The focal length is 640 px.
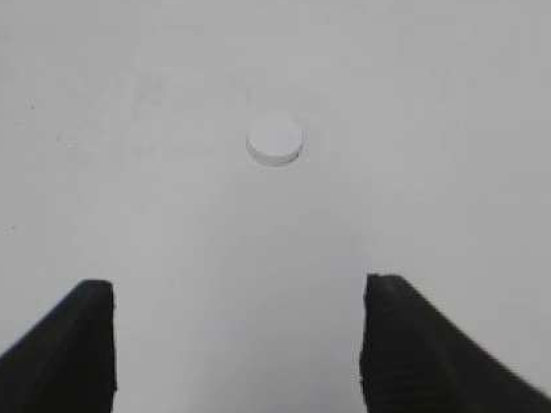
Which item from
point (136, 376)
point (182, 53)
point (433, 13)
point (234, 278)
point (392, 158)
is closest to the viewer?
point (136, 376)

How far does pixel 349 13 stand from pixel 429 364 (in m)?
0.496

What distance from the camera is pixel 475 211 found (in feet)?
1.424

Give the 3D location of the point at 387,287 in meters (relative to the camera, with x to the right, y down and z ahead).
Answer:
(0.019, 0.014, 0.112)

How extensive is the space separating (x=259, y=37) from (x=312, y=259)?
212mm

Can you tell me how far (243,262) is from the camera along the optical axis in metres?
0.398

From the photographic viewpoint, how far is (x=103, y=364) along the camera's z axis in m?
0.108

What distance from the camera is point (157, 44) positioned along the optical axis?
0.510m

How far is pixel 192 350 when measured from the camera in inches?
14.30

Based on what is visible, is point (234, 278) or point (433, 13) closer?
point (234, 278)

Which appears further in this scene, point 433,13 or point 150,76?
point 433,13

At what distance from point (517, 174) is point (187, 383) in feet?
0.872

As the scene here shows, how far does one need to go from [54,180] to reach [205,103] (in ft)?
0.406

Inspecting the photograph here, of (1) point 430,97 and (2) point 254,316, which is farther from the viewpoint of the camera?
(1) point 430,97

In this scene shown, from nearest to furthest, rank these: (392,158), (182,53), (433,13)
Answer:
1. (392,158)
2. (182,53)
3. (433,13)

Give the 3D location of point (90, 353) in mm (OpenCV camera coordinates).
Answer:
(-29, 23, 100)

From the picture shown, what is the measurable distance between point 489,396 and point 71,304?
6.4 cm

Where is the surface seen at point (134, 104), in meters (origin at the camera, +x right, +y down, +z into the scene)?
(-0.104, -0.075, 0.470)

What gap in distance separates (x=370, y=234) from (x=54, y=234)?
0.200 metres

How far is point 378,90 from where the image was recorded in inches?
19.54

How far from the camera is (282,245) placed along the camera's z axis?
1.339 feet

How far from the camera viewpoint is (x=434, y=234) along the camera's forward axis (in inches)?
16.56

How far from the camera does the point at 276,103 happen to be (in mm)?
481
